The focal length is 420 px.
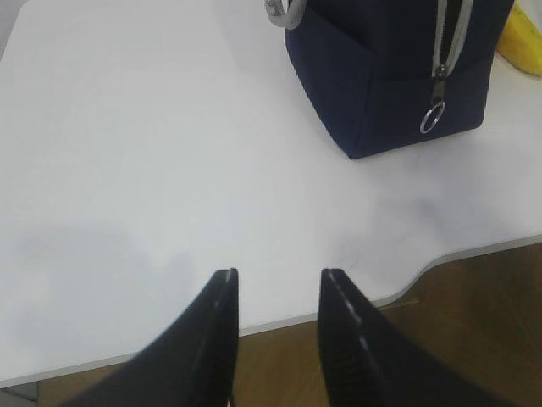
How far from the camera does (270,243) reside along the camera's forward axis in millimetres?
370

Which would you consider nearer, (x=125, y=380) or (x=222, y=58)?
(x=125, y=380)

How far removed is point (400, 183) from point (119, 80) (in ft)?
1.188

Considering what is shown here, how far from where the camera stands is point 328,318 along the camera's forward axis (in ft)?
0.337

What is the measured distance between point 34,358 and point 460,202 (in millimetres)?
380

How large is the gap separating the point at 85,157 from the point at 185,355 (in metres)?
0.424

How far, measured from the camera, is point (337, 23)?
0.343m

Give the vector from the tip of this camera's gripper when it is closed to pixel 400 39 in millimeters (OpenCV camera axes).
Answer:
(92, -141, 183)

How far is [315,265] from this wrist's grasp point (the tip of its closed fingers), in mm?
239

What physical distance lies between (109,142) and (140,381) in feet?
1.420

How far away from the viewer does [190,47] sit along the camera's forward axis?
21.66 inches

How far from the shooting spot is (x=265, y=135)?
0.446m

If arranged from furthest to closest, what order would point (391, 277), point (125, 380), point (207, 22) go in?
point (207, 22)
point (391, 277)
point (125, 380)

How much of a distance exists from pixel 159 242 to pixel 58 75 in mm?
302

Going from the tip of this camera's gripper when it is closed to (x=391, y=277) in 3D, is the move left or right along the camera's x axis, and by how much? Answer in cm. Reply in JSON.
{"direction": "right", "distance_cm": 9.6}

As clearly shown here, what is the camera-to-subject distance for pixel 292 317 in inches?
13.15

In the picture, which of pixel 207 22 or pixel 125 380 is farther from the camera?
pixel 207 22

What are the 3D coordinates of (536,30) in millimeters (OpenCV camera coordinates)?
(278, -167, 440)

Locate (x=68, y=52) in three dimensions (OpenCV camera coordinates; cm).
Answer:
(-27.3, -18.5, 56.6)

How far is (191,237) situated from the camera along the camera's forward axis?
0.382m

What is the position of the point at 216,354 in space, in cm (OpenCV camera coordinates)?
(-1.1, 3.3, 8.5)

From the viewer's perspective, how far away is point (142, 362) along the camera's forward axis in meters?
0.073

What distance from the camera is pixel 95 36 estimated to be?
58.2cm

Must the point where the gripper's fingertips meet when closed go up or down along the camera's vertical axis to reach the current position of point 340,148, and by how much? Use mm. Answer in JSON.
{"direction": "up", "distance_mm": 74}

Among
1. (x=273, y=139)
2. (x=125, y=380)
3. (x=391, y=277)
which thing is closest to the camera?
(x=125, y=380)

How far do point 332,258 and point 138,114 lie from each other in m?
0.282
